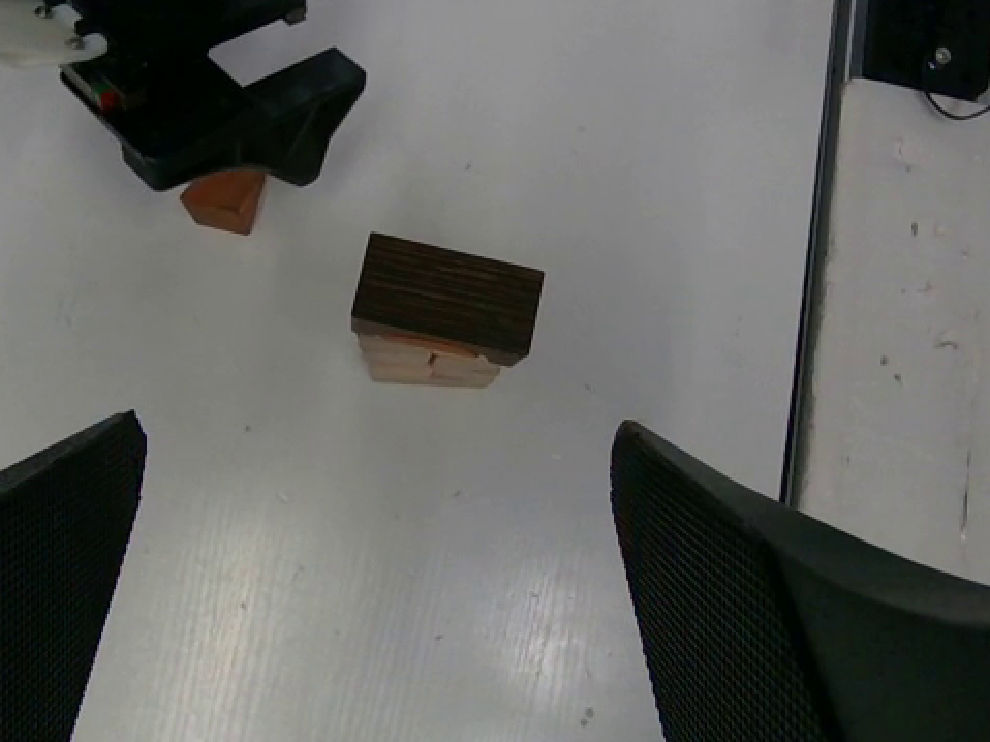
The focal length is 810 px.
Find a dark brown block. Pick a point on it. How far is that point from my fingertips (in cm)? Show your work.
Where the fingertips would meet: pixel (371, 434), depth: about 14.9 cm
Dark brown block: pixel (428, 292), depth: about 26.7 cm
Forward = object depth - fingertip depth = 26.7 - 14.9 = 11.8 cm
Right of the fingertips: about 1.4 cm
Down from the fingertips: about -3.3 cm
Distance = sqrt(forward^2 + right^2 + down^2) = sqrt(11.8^2 + 1.4^2 + (-3.3)^2) = 12.3 cm
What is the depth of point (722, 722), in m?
0.096
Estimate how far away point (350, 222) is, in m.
0.440
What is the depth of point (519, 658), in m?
0.405
